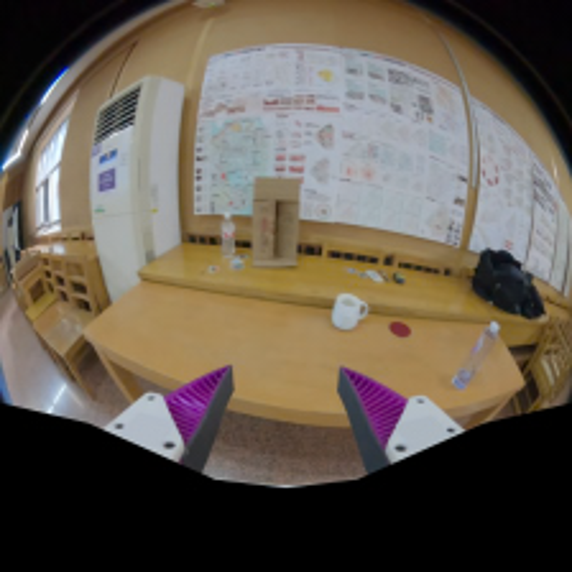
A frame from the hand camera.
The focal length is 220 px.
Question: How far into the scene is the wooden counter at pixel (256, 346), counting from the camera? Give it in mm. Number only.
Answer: 643

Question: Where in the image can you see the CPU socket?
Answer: CPU socket not found

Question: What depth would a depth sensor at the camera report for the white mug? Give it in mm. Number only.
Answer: 688

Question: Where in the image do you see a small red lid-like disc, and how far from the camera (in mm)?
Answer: (402, 328), 747 mm

